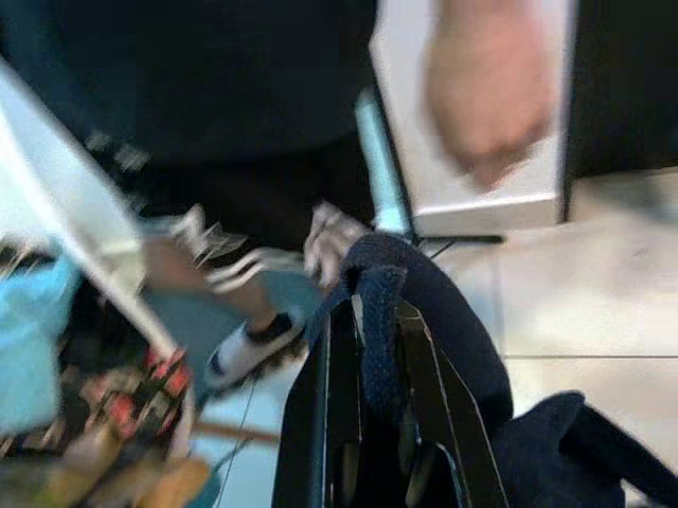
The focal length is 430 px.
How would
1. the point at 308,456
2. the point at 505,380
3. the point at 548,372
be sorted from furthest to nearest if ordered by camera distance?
the point at 548,372
the point at 505,380
the point at 308,456

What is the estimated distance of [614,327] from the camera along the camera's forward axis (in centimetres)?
85.0

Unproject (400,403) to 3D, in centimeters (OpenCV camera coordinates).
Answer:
(1.0, 2.5, 7.2)

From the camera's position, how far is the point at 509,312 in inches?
35.85

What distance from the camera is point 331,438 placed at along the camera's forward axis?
6.5 cm

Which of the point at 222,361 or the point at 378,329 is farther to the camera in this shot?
the point at 222,361

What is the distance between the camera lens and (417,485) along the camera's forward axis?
0.07m

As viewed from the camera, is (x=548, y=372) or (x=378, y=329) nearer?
(x=378, y=329)

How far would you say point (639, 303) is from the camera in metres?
0.86

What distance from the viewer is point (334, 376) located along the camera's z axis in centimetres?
7.3

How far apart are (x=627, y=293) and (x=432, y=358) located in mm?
980

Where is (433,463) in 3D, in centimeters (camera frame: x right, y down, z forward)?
(1.4, 3.2, 6.5)

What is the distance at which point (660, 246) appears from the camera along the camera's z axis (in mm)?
918

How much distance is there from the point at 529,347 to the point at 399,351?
87.9 cm

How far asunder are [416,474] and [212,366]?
0.88 meters

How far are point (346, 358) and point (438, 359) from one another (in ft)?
0.05

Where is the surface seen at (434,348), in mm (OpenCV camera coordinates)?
(17, 17, 79)

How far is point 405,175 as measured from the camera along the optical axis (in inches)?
40.82

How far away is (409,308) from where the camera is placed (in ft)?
0.29

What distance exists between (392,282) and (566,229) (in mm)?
1046

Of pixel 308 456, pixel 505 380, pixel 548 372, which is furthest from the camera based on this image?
pixel 548 372

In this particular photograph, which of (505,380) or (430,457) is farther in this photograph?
(505,380)
